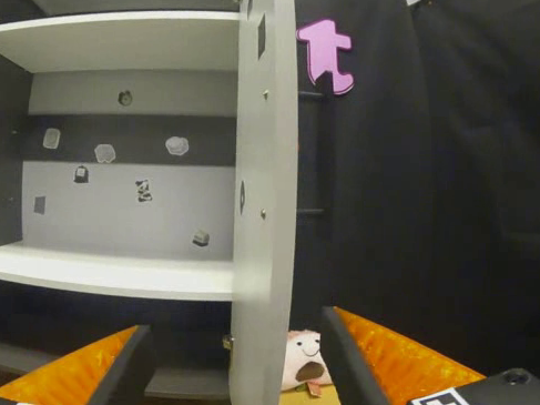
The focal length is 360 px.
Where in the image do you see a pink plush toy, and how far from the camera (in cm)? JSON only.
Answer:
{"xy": [305, 361], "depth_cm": 73.2}

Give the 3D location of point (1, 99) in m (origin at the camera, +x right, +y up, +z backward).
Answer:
(-0.566, 0.239, -0.562)

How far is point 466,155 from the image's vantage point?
3.526 feet

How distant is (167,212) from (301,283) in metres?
0.51

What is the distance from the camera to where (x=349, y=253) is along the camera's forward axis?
1.12 metres

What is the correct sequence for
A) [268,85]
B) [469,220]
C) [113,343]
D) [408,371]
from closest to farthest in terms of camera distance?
[408,371]
[113,343]
[268,85]
[469,220]

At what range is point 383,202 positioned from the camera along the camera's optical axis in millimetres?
1146

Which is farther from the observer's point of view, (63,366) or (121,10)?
(121,10)

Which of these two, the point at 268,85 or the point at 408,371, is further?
the point at 268,85

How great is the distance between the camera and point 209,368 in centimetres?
60.3

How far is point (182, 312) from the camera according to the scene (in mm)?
850

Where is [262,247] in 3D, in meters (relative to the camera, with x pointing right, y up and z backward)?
(-0.006, -0.044, -0.299)

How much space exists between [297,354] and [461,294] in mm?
678

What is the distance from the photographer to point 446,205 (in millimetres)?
1150

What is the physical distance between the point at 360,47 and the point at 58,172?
3.593ft

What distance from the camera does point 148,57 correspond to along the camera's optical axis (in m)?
0.70

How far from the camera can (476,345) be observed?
964mm

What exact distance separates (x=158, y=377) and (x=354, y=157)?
2.995 ft
